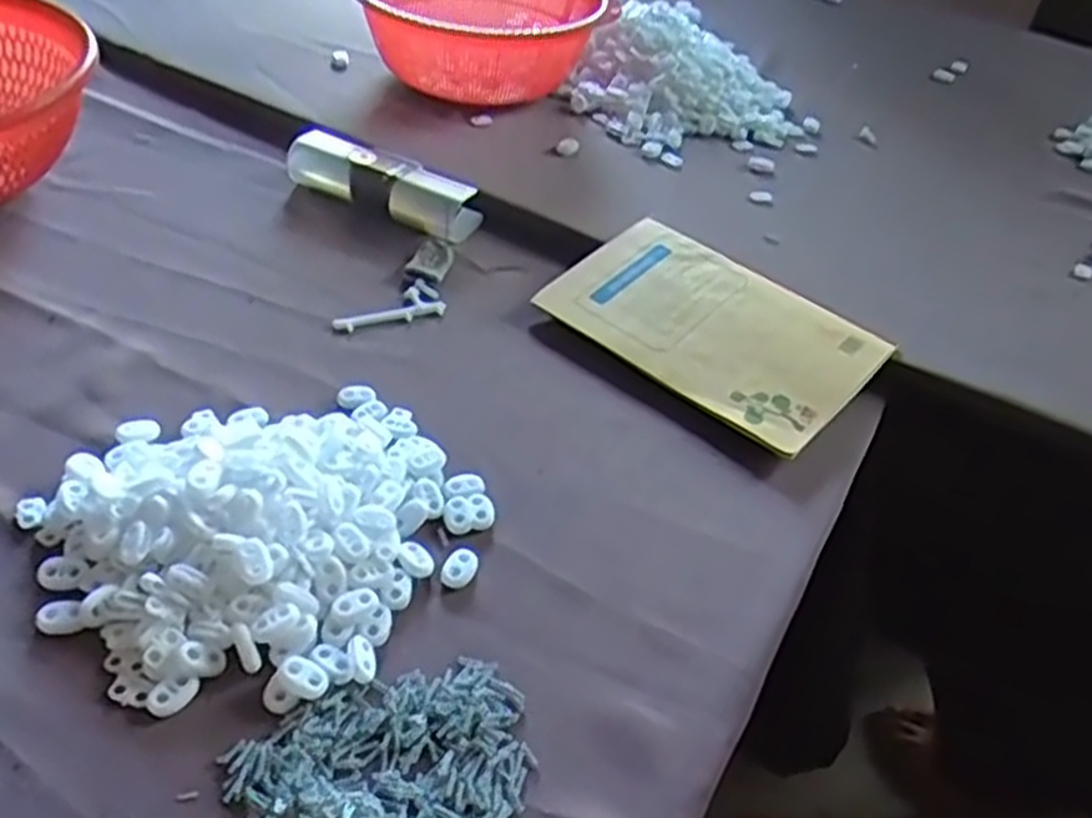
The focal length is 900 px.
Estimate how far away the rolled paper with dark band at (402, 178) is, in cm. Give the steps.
Edge pixels: (289, 146), (482, 221)
Actual size ~ 16.0 cm
Apparent size = sqrt((482 - 289)**2 + (221 - 146)**2) = 207 px
Distance from the camera = focal length * actual size / apparent size = 900 * 16.0 / 207 = 69.6 cm
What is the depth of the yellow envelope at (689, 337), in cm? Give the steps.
Edge pixels: (583, 258), (843, 408)
Actual size ~ 20.0 cm
Apparent size = sqrt((843 - 583)**2 + (408 - 258)**2) = 300 px
Distance from the camera = focal length * actual size / apparent size = 900 * 20.0 / 300 = 60.0 cm
